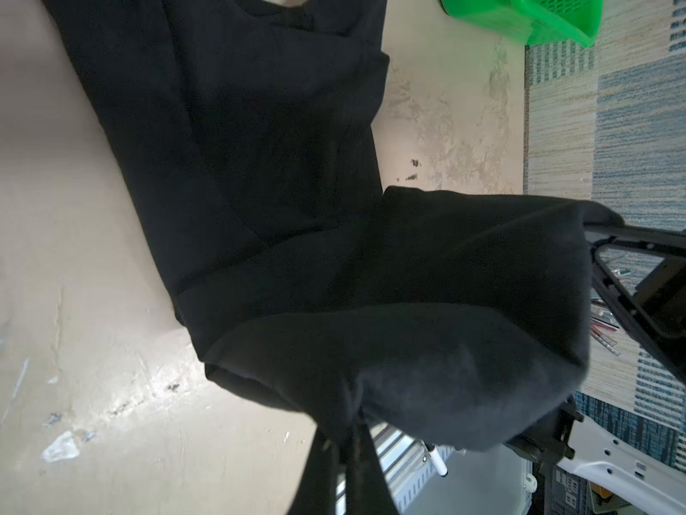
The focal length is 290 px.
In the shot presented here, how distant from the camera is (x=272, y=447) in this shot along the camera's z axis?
275 mm

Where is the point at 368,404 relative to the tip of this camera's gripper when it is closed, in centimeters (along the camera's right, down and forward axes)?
(0.9, -0.3, 0.0)

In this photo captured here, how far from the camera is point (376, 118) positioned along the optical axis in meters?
0.310

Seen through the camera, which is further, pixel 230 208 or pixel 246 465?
pixel 246 465

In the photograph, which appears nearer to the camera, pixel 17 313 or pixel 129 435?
pixel 17 313

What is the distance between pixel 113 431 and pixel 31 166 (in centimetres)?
16.3

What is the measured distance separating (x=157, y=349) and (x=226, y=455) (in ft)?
0.357

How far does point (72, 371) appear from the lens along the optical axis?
181mm

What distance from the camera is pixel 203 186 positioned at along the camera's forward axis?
21.2 cm

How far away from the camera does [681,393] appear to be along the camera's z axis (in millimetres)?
519

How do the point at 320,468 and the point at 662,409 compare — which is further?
the point at 662,409

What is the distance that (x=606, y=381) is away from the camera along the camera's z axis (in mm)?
594

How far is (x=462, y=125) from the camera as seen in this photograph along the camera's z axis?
41.6 centimetres

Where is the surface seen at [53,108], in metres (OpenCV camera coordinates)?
(-0.164, -0.079, 0.161)

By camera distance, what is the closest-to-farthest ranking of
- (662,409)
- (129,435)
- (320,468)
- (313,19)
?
(320,468) → (129,435) → (313,19) → (662,409)

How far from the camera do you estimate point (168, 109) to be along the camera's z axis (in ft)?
0.633

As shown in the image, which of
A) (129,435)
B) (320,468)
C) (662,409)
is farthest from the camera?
(662,409)

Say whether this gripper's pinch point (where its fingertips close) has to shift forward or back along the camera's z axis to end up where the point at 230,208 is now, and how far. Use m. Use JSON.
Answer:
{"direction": "forward", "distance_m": 0.130}

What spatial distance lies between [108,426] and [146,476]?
0.159 ft

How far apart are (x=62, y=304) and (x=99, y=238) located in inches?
1.64

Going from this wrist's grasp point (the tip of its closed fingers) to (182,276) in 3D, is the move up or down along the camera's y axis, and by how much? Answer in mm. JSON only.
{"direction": "up", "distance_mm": 36}

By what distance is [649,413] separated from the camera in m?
0.557

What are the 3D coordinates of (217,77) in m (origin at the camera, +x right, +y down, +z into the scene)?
(-0.092, -0.124, 0.210)

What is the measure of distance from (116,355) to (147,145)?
0.432ft

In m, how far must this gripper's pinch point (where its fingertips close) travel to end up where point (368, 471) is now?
0.031

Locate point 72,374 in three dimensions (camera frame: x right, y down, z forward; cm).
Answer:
(-16.8, 6.7, 18.1)

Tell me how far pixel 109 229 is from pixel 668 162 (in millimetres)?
765
